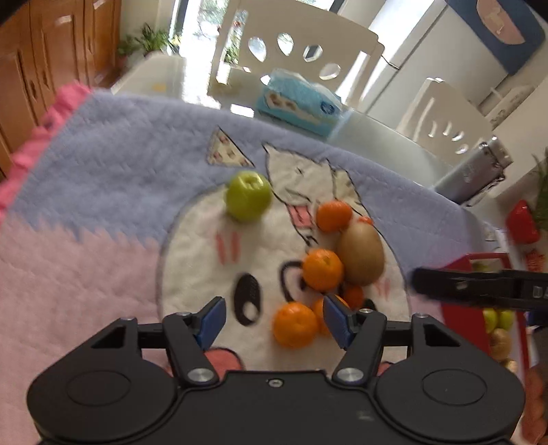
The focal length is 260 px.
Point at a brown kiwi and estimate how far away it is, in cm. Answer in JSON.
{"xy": [360, 254], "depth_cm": 23.3}
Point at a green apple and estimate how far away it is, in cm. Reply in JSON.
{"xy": [247, 200], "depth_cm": 22.2}
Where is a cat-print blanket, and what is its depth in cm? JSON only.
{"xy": [103, 260], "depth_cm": 18.2}
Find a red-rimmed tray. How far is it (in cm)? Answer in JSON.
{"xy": [480, 258], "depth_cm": 30.1}
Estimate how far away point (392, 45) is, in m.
0.767
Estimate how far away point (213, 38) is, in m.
1.314
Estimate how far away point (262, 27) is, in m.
0.397
